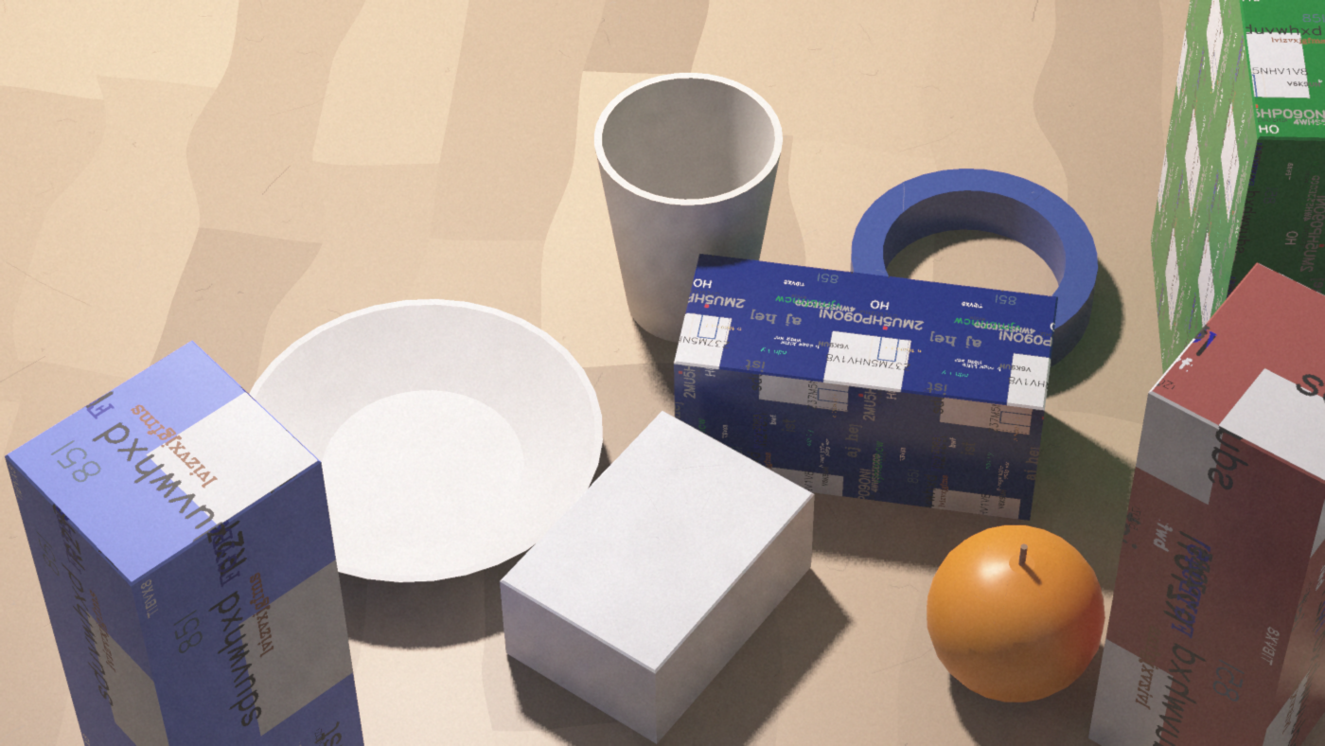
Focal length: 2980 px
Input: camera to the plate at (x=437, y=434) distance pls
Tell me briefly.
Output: It's roughly 47.4 inches from the lens.
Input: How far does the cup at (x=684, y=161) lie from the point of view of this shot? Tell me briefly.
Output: That's 48.7 inches.
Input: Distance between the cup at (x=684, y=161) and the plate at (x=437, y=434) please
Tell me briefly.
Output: I'd say 6.1 inches.
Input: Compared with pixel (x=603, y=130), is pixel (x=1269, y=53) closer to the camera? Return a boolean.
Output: true
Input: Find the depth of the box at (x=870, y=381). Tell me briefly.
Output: I'd estimate 44.6 inches.
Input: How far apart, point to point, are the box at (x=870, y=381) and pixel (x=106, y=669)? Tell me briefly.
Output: ~12.5 inches
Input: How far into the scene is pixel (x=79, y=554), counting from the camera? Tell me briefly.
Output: Somewhere near 36.6 inches.
